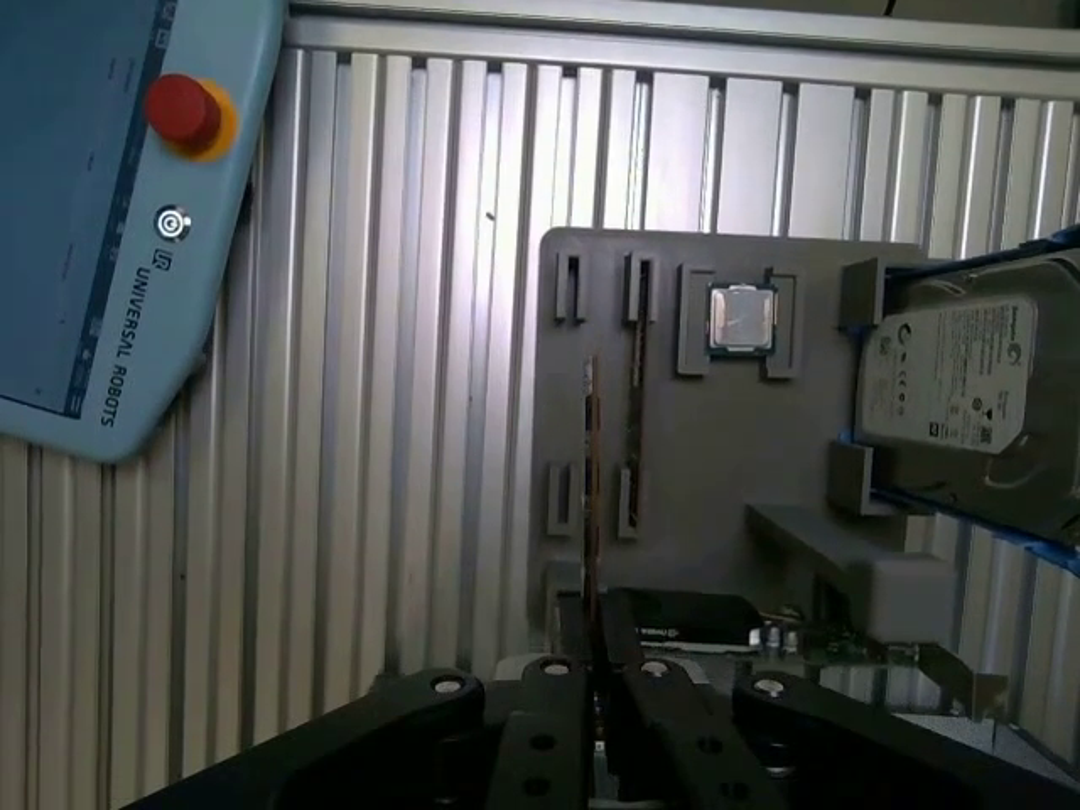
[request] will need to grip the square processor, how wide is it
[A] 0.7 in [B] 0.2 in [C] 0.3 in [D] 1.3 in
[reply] D
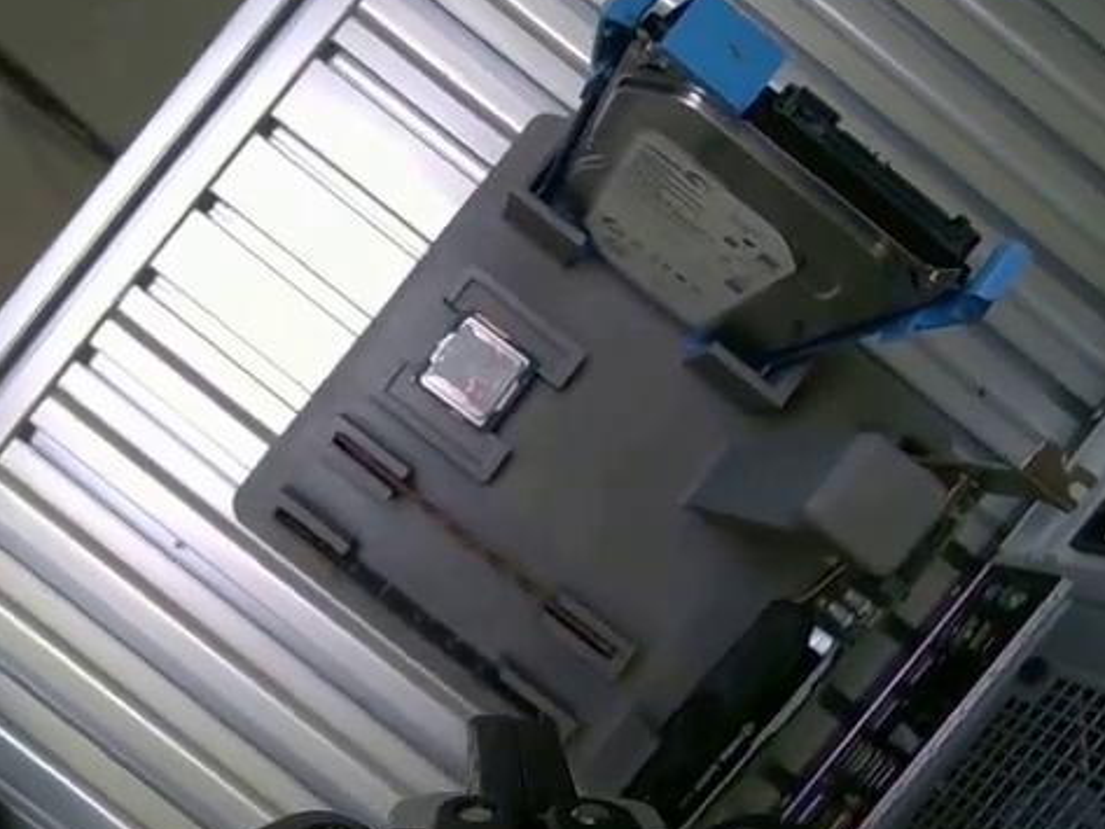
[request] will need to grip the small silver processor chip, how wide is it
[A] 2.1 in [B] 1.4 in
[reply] B
